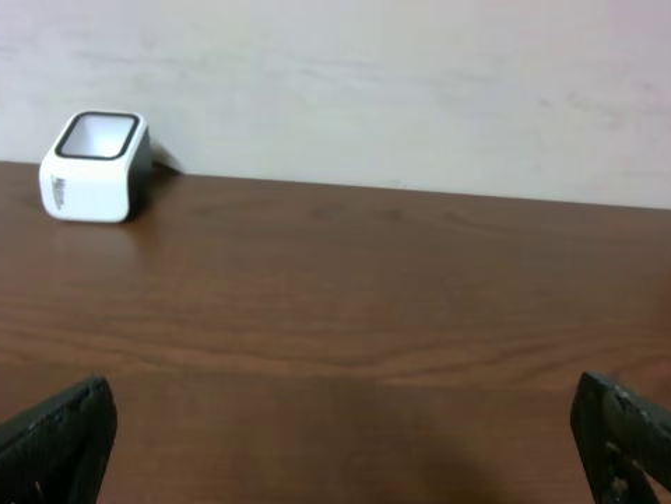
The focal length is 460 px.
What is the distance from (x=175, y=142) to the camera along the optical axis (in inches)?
23.34

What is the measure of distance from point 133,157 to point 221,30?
18.3 centimetres

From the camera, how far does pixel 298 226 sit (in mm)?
513

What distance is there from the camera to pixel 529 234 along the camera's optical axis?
0.542 m

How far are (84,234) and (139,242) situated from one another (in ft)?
0.194

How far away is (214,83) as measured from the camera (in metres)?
0.556

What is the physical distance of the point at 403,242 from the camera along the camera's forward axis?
500 millimetres

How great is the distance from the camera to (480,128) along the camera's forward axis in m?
0.585

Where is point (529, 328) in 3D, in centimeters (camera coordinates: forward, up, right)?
(38.9, -6.6, 16.7)

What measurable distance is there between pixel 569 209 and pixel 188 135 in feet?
1.712

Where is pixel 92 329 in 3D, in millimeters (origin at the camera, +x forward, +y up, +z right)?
(345, -59, -185)

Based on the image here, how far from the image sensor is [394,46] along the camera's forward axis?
53.6 cm

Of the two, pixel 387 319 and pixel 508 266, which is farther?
pixel 508 266

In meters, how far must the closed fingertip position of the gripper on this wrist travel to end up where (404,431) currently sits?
0.215

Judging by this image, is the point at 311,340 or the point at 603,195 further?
the point at 603,195

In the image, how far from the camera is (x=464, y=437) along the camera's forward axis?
29.0 cm

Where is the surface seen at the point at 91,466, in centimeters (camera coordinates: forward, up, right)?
(8.7, -4.2, -4.7)

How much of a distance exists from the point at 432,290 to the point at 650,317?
0.204 metres

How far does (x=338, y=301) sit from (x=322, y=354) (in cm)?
6.8

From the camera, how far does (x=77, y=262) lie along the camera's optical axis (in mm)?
419

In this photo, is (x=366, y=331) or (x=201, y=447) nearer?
(x=201, y=447)

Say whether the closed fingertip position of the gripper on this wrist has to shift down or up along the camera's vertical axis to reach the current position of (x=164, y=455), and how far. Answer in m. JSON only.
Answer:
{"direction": "down", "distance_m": 0.084}

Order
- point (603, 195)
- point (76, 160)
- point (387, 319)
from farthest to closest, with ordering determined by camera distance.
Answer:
point (603, 195), point (76, 160), point (387, 319)

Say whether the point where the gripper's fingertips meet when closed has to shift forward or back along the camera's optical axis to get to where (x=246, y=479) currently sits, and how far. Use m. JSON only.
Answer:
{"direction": "forward", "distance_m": 0.160}

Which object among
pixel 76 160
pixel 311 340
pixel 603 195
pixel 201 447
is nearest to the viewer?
pixel 201 447

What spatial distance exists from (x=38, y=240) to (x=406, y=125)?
0.436m

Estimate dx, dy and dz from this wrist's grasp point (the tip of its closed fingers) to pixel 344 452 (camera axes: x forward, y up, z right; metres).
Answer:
(0.178, -0.087, 0.006)
